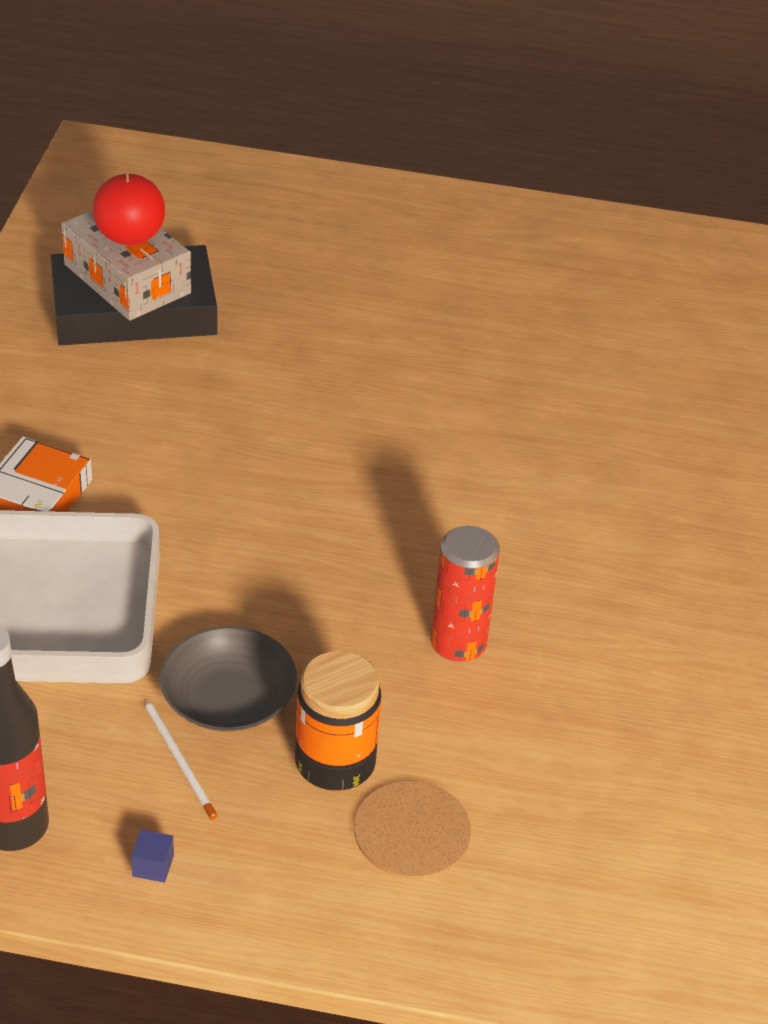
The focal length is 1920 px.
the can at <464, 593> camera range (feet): 6
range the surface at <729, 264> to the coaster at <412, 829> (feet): 3
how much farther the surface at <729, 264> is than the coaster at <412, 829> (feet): 2
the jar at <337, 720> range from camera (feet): 5
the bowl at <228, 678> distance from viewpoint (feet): 6
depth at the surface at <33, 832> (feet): 5
